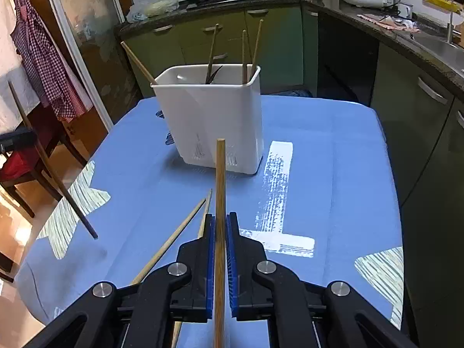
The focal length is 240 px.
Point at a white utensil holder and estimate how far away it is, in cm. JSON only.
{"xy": [214, 118], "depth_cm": 30.8}
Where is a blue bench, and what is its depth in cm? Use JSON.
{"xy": [334, 180], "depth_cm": 33.1}
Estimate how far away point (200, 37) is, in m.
1.469
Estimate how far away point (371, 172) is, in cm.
32.4
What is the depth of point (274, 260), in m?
0.268
